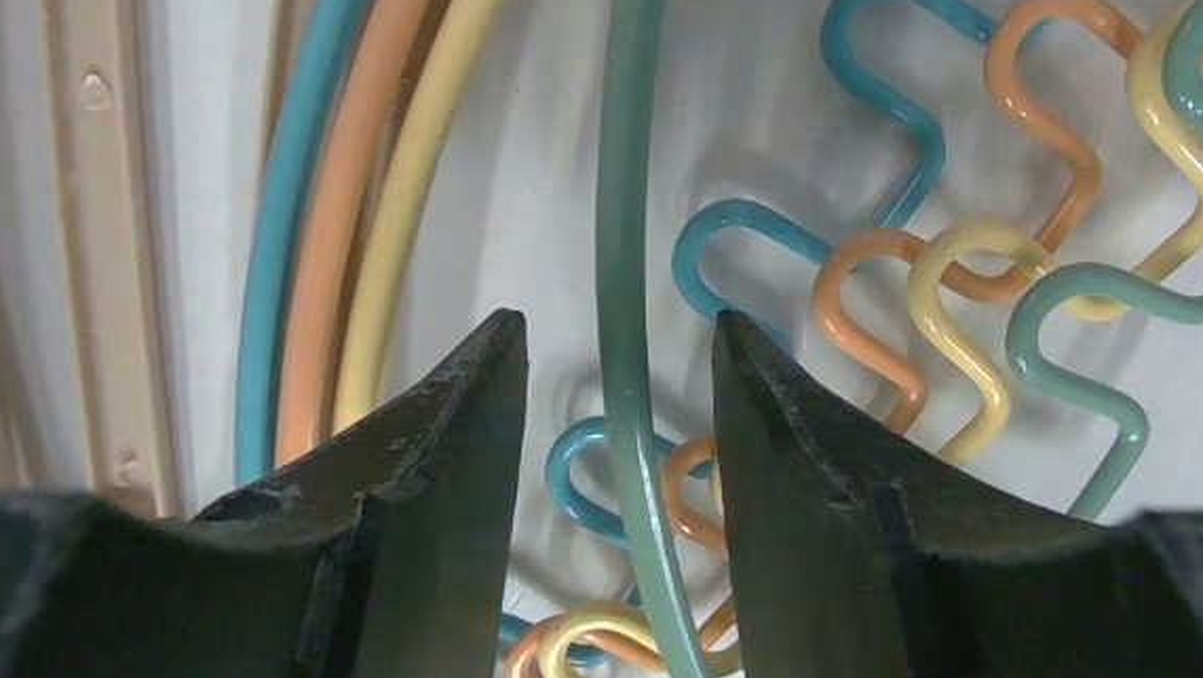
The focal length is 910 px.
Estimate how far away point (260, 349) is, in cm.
14.9
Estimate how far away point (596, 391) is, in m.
0.18
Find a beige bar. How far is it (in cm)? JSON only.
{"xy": [119, 398], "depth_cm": 18.8}
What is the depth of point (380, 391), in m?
0.14
